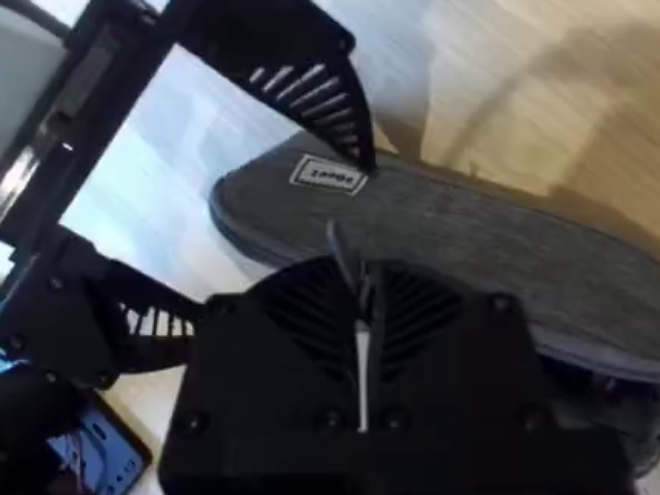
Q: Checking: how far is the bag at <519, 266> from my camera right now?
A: Approximately 8.9 in
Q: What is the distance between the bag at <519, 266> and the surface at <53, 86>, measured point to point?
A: Approximately 7.1 in
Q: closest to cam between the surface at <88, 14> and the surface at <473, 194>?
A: The surface at <88, 14>
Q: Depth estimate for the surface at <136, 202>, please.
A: Approximately 15.4 in
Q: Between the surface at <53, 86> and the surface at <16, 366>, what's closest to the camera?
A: The surface at <53, 86>
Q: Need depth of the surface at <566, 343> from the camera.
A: Approximately 8.2 in
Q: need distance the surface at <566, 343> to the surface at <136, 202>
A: Approximately 11.6 in
